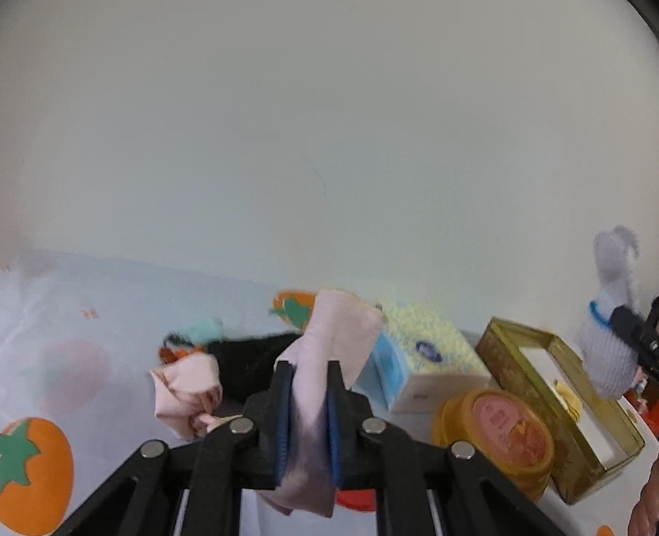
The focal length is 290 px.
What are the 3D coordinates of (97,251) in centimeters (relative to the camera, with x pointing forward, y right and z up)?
(32.2, -33.0, 3.3)

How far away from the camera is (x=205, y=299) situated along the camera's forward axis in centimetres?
31.4

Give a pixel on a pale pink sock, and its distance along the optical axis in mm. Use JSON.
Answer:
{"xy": [340, 338], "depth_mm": 131}

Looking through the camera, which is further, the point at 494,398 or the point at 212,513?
the point at 494,398

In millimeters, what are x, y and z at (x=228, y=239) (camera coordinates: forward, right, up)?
(358, -128, 37)

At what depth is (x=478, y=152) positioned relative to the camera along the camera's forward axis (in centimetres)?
35.0

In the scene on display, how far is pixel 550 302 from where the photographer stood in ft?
1.692

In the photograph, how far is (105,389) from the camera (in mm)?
154

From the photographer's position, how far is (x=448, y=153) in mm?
348

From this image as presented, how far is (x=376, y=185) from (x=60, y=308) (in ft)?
1.298

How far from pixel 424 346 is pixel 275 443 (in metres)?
0.199

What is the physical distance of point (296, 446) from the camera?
0.277 ft

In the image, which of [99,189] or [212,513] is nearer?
[212,513]

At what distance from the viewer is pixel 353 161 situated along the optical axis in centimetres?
34.0

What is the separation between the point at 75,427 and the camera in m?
0.113

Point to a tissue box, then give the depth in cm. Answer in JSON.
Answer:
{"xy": [420, 367], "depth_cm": 21.4}

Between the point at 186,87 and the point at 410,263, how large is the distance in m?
0.381

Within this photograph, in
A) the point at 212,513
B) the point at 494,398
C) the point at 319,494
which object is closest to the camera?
the point at 212,513

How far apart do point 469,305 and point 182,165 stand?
1.608ft

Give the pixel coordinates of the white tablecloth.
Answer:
(32, 476)
